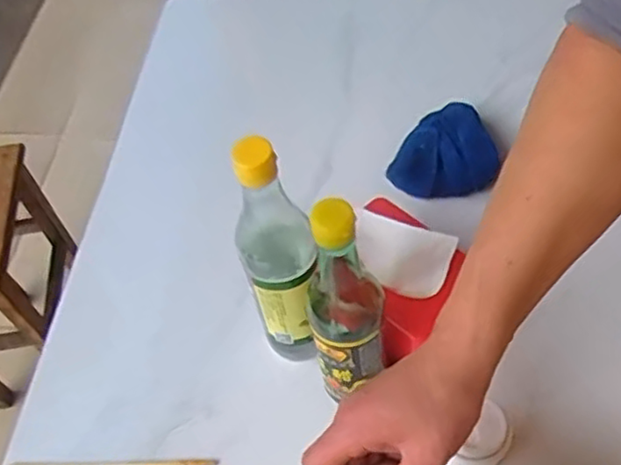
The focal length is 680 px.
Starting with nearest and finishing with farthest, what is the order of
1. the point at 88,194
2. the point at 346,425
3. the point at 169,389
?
the point at 346,425 → the point at 169,389 → the point at 88,194

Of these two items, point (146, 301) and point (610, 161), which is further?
point (146, 301)

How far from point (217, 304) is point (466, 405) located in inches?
16.33

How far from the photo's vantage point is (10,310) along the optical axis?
1159 millimetres

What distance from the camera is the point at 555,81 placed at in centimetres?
42.3

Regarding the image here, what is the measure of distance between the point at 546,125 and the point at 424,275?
0.719 feet

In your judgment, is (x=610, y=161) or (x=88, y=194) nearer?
(x=610, y=161)

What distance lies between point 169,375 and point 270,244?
22.3cm

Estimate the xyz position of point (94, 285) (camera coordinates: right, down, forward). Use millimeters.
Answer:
(-238, 63, 770)

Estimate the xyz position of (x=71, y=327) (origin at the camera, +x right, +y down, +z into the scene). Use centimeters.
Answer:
(-25.3, 10.4, 73.2)

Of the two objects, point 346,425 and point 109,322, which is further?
point 109,322

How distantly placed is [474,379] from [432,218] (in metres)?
0.381

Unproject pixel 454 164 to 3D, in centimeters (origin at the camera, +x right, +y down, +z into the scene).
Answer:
(15.4, -6.9, 73.1)

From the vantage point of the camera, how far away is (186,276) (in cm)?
78.0

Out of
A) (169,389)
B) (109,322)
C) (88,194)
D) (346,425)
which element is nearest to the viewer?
(346,425)

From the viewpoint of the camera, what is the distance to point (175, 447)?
1.999 feet

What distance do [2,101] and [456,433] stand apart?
1983 mm

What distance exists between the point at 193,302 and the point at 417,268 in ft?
0.908

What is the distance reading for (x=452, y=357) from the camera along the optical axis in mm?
395

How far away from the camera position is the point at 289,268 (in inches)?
22.17

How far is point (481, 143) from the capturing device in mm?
737

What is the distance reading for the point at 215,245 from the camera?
0.840 m

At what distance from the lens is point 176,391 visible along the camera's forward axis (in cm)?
66.4
